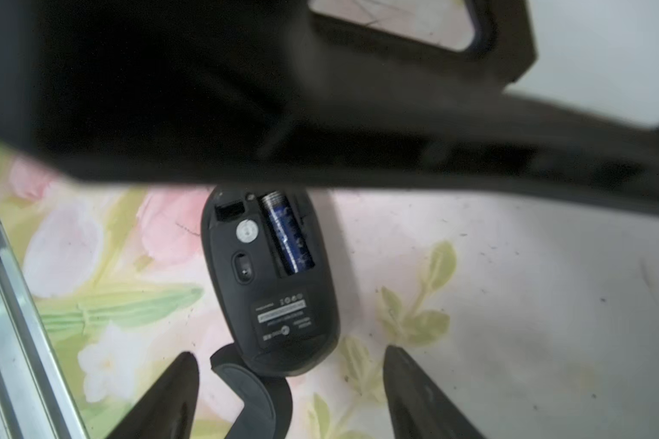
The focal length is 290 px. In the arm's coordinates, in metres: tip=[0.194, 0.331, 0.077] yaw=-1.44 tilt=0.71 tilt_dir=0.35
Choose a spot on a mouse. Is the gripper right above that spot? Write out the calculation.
Mouse: pixel (267, 278)
Spot straight below the gripper: (306, 338)
Gap right in the picture ≈ -0.018 m
Gap up in the picture ≈ 0.026 m
Picture right, in the arm's axes = (cos(yaw), sin(yaw)) = (cos(-1.44), sin(-1.44)) = (0.130, -0.991)
Picture up, in the arm's axes = (-sin(yaw), cos(yaw)) = (0.991, 0.130)
Move = gap right * picture right + gap up * picture up = -0.018 * (0.130, -0.991) + 0.026 * (0.991, 0.130) = (0.023, 0.021) m
Goal = tip + move = (0.194, 0.331) + (0.023, 0.021) = (0.217, 0.352) m
Length of the move = sqrt(0.023^2 + 0.021^2) = 0.031 m
Lined up (within 0.02 m)? 0.031 >= 0.02, so no
